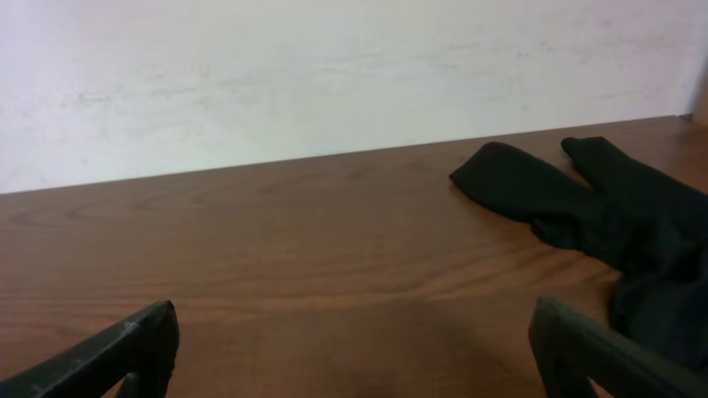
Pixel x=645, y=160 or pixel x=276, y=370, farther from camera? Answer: pixel x=645, y=160
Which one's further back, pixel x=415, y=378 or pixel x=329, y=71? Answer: pixel x=329, y=71
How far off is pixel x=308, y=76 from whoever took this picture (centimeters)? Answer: approx. 55.2 cm
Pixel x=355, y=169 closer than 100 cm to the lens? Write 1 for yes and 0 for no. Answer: 1
